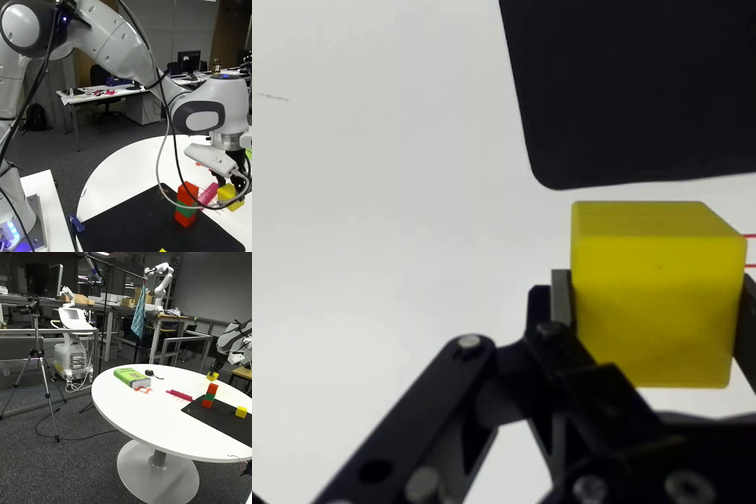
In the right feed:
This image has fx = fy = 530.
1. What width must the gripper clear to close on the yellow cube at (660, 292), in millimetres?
48
